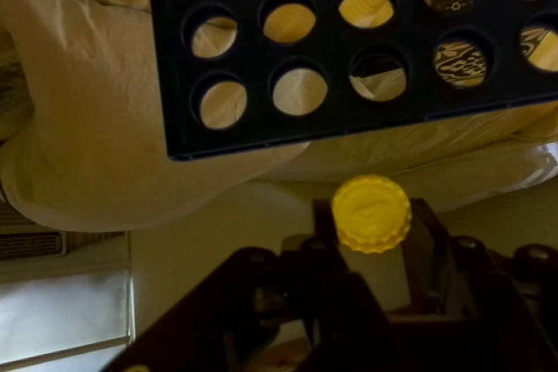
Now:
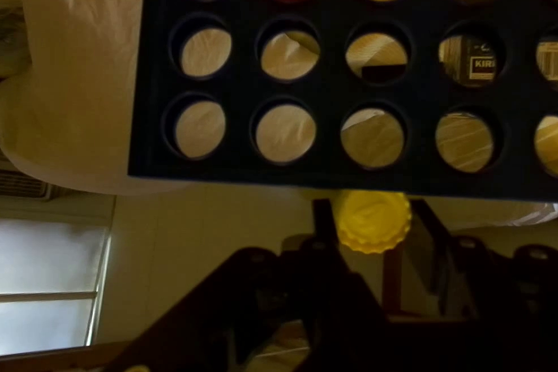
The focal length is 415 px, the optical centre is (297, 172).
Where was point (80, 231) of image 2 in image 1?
[102, 278]
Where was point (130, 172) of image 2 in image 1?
[170, 153]
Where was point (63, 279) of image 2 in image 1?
[93, 330]
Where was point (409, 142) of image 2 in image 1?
[411, 72]
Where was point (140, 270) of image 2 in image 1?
[166, 306]
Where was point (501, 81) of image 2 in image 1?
[480, 3]
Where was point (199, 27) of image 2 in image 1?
[203, 18]
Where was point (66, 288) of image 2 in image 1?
[98, 338]
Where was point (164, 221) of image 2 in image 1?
[181, 253]
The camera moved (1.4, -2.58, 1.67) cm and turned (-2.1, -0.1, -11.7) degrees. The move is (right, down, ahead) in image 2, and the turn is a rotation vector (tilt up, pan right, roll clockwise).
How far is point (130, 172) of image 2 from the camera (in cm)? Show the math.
Match in image 1: (170, 153)
Lens distortion: small
Corrected for the turn = (170, 153) rotated by (2.1, 0.1, 11.7) degrees = (178, 112)
Parallax in y = 112 - 172 = -60 px
Pixels from centre = 112 - 172 = -60 px
Depth = (focal length × move down - pixels from centre × move ahead) / parallax = (415 × (-2.58) - (-60) × 1.67) / (-60) = (-1070.7 - (-100.2)) / (-60) = -970.5 / (-60) = 16.2 cm
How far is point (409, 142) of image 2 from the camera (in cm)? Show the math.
Match in image 1: (411, 72)
Lens distortion: small
Corrected for the turn = (411, 72) rotated by (2.1, 0.1, 11.7) degrees = (432, 81)
Parallax in y = 81 - 142 = -61 px
Pixels from centre = 81 - 172 = -91 px
Depth = (focal length × move down - pixels from centre × move ahead) / parallax = (415 × (-2.58) - (-91) × 1.67) / (-61) = (-1070.7 - (-151.97)) / (-61) = -918.73 / (-61) = 15.1 cm
